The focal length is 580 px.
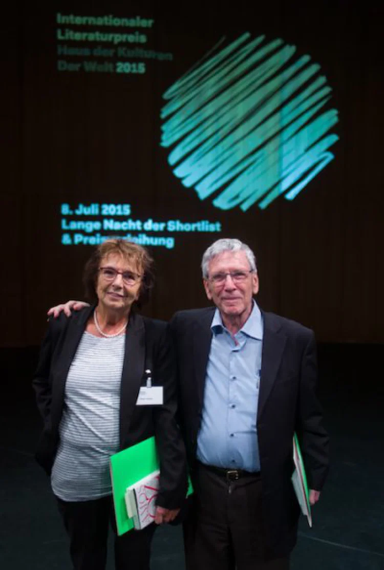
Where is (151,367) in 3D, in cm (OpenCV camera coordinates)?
(-12, 25, 176)

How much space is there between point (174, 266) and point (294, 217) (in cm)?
185

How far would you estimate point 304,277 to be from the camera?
8.41 metres

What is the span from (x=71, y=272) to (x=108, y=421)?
257 inches

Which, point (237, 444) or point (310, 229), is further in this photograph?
point (310, 229)

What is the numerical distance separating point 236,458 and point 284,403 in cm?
22

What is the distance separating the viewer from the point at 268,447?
5.60 ft

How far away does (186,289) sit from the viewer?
836cm

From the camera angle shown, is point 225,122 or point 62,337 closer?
point 62,337

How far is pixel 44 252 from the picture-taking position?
8.00 metres

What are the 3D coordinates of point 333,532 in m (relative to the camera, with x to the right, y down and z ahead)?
(0.72, 1.26, 2.96)

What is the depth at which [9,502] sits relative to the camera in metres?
3.28

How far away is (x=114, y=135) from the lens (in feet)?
26.4

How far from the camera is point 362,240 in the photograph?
27.7ft

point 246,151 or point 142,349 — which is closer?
point 142,349

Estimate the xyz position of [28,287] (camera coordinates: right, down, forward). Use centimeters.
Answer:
(-226, 4, 805)

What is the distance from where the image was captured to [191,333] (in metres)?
1.84

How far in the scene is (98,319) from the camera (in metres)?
1.85

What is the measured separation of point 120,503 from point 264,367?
0.57 m

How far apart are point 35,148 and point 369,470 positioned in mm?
6066

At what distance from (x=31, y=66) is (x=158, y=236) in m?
2.84
